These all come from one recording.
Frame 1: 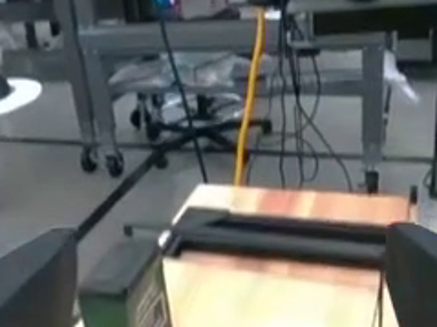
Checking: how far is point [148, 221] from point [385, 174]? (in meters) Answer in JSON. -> {"result_m": 0.99}
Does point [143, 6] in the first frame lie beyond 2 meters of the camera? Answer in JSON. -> {"result": true}
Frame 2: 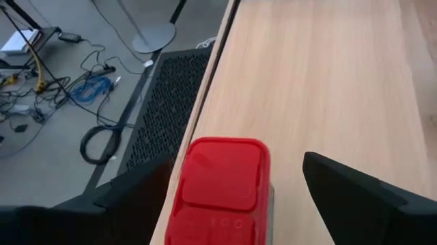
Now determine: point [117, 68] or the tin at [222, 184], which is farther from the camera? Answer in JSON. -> {"result": "point [117, 68]"}
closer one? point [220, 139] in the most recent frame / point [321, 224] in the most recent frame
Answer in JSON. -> {"result": "point [220, 139] in the most recent frame"}
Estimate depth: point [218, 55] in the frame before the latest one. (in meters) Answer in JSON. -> {"result_m": 2.51}
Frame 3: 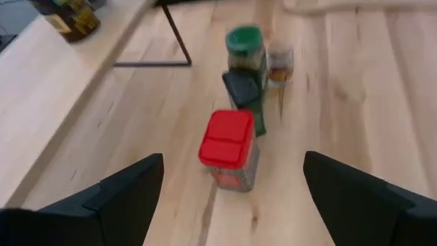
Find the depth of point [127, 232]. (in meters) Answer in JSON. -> {"result_m": 0.07}
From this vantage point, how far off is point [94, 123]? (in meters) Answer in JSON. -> {"result_m": 0.42}
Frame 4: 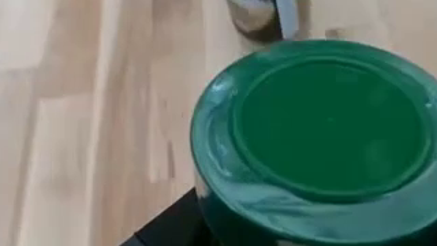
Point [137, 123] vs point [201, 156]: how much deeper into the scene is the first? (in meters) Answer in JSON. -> {"result_m": 0.25}
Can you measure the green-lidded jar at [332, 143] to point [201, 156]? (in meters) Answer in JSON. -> {"result_m": 0.02}
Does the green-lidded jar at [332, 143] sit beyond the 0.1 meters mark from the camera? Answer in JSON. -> {"result": false}
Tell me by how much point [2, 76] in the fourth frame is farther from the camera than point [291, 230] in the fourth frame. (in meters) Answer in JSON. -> {"result_m": 0.32}
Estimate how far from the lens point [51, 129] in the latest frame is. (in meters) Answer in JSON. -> {"result_m": 0.34}
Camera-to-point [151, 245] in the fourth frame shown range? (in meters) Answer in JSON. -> {"result_m": 0.07}
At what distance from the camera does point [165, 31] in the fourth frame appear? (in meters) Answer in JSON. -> {"result_m": 0.36}
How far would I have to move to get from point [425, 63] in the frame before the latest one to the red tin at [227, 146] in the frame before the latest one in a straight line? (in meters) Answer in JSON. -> {"result_m": 0.31}
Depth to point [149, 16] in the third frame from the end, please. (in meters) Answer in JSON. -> {"result_m": 2.11}
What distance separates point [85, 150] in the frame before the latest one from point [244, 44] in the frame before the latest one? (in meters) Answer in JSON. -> {"result_m": 0.31}
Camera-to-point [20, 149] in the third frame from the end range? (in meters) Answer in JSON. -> {"result_m": 1.60}
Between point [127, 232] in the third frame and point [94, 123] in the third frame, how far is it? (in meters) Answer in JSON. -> {"result_m": 0.39}
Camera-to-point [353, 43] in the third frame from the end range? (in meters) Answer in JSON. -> {"result_m": 0.24}
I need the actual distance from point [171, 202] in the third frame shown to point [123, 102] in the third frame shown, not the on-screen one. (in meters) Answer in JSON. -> {"result_m": 0.22}
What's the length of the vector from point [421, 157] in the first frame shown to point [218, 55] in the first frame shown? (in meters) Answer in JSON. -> {"result_m": 0.98}
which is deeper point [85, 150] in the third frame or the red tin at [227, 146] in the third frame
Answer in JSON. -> {"result": "point [85, 150] in the third frame"}
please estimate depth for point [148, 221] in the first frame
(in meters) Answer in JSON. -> {"result_m": 2.34}
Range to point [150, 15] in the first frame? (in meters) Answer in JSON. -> {"result_m": 2.56}
